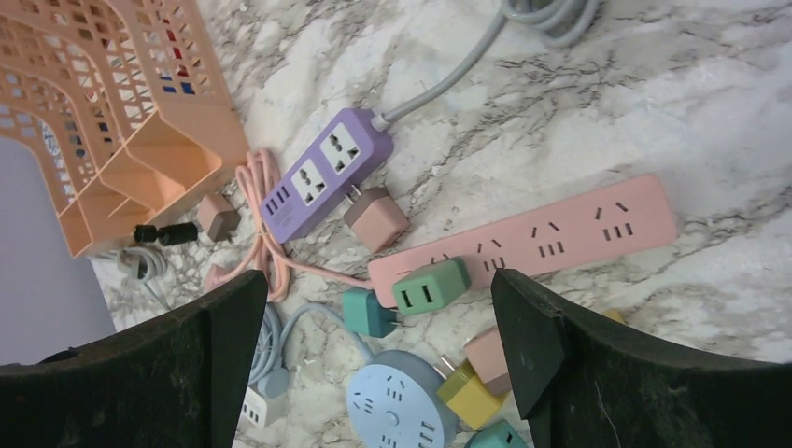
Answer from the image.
Moving leftward in the image from the pink power strip at (x=612, y=223), is the gripper heading away from or toward the green plug at (x=435, y=284)?
Toward
If you number the objects in this photo along a horizontal line so that the yellow plug at (x=463, y=392) gets a smaller number than the pink power strip at (x=612, y=223), do you start counting from the right or left?
Left
